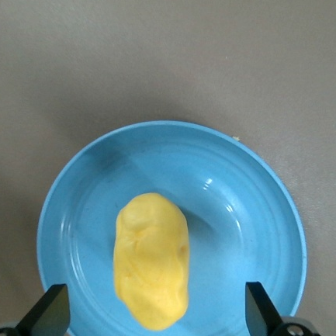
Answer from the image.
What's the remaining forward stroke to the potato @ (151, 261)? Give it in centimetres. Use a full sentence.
In the gripper's forward direction, the gap from the tips to the potato @ (151, 261) measures 2.1 cm.

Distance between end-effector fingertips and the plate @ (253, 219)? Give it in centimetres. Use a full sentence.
Right now, the plate @ (253, 219) is 9.1 cm from the gripper tips.

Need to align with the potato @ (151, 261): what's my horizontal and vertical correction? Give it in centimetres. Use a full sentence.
The horizontal and vertical correction to target the potato @ (151, 261) is 0.5 cm left and 0.9 cm up.

